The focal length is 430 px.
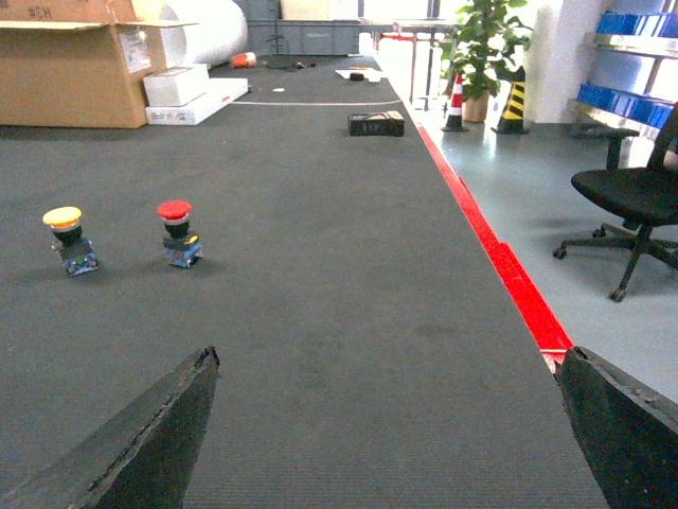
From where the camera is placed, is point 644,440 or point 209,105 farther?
point 209,105

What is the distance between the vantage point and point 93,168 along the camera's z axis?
885 millimetres

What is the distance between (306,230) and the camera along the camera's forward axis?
2.123 feet

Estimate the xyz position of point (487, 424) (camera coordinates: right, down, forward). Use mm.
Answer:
(116, 131, 347)

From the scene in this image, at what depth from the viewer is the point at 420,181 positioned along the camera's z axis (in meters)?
0.834

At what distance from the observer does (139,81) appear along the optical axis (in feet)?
3.755

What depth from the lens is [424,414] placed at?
0.355 metres

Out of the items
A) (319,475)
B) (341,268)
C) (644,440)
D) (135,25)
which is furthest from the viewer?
(135,25)

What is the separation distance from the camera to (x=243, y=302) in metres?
0.484

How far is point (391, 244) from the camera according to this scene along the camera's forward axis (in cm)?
61.5

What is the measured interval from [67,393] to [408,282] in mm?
368

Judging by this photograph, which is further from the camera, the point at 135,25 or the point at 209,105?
the point at 209,105

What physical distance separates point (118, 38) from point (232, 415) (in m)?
1.087

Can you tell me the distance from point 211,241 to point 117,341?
218 mm

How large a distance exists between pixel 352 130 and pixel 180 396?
108.7cm

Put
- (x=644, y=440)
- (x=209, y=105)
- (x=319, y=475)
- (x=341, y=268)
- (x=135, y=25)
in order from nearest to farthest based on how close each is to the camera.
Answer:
(x=644, y=440), (x=319, y=475), (x=341, y=268), (x=135, y=25), (x=209, y=105)

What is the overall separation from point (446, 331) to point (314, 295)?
0.156m

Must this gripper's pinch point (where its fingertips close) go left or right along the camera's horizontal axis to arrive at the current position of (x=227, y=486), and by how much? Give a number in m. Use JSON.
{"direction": "left", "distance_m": 0.094}

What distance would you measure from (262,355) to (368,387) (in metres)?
0.107

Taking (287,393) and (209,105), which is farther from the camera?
(209,105)

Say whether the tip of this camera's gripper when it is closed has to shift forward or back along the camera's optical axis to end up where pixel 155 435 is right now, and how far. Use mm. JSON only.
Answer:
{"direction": "back", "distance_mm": 29}

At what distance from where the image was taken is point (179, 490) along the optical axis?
0.083 m

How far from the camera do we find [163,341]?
425mm

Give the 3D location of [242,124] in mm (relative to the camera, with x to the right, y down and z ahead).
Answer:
(-297, -398, 1211)

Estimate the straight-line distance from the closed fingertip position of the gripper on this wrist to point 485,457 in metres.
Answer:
0.272

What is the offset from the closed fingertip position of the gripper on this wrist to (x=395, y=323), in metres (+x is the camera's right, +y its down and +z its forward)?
(0.044, 0.041, 0.355)

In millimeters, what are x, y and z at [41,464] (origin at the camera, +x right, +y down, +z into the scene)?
(-224, 148, 313)
